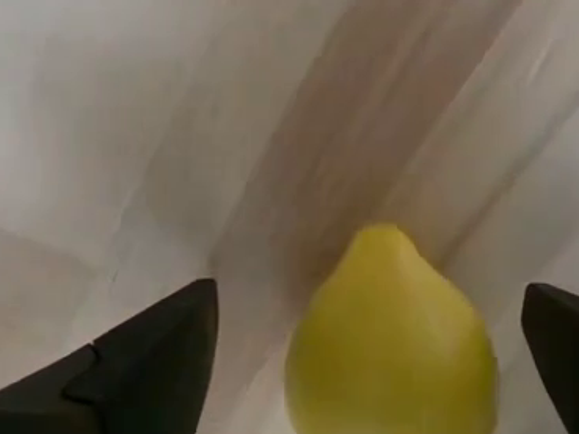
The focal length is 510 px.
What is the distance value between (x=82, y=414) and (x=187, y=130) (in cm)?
6.3

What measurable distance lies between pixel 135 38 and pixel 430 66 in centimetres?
5.8

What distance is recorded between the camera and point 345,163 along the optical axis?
111mm

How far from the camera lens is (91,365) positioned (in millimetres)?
69

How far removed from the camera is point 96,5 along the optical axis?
0.094 meters

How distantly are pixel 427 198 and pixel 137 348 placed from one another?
0.236ft

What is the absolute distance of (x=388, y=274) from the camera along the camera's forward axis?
3.76 inches

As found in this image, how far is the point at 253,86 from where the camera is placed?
0.335 feet

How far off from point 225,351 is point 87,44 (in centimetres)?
7.9

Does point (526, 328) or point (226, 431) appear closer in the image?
point (526, 328)

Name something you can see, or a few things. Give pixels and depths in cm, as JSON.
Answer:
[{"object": "lemon", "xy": [393, 361], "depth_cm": 9.1}]

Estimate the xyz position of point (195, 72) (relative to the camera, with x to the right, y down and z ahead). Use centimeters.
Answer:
(-1.8, -2.8, 10.0)

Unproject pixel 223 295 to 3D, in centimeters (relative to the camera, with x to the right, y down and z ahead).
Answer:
(-1.6, 1.9, 12.5)

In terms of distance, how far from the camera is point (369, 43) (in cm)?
9.9

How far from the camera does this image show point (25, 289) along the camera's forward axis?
0.120 metres

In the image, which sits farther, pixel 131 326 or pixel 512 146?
pixel 512 146

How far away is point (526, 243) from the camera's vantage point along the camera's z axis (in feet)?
0.404

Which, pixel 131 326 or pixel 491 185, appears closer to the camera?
pixel 131 326
